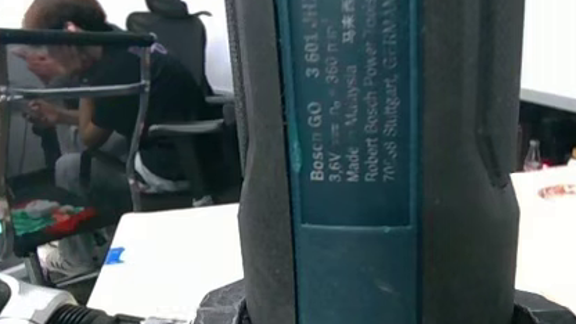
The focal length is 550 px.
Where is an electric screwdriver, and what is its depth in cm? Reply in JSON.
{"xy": [375, 17], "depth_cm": 5.6}
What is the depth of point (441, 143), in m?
0.060
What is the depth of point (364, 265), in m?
0.062
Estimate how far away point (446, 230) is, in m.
0.062
